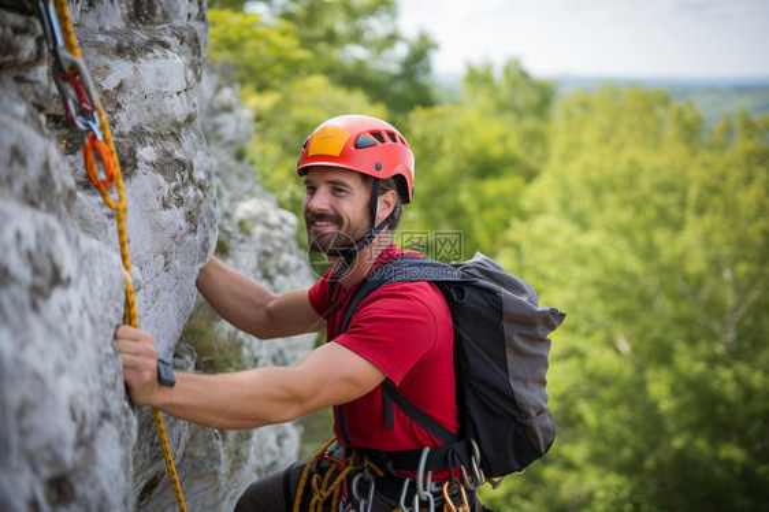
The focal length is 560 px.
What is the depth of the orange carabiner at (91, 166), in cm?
241.0
